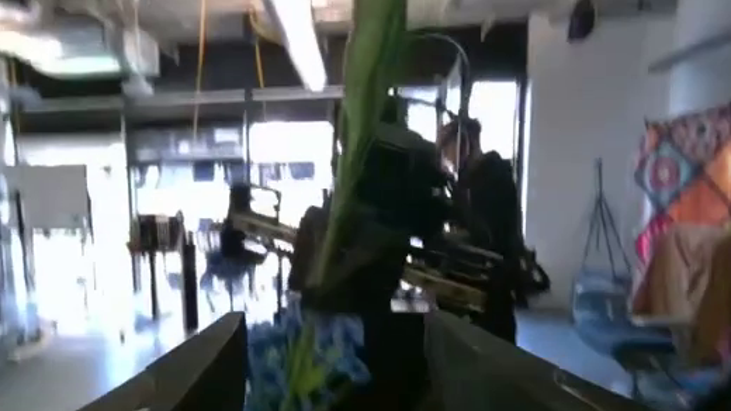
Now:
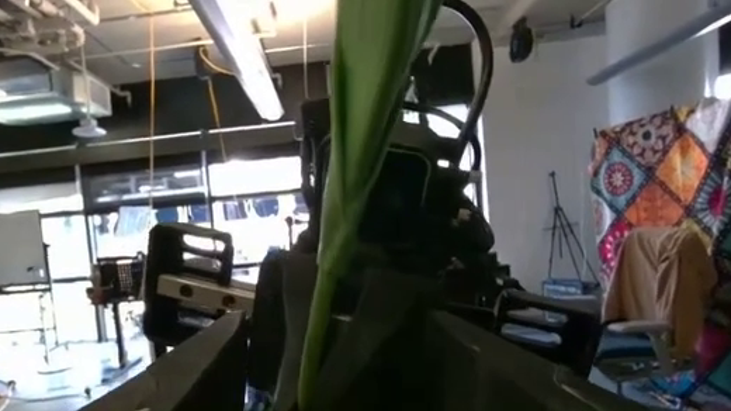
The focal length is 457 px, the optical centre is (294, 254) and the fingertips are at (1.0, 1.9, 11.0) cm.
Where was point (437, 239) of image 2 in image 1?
[413, 208]
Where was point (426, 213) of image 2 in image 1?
[410, 190]
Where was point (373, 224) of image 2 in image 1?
[369, 194]
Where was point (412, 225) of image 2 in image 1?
[395, 198]
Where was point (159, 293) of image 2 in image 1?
[233, 227]
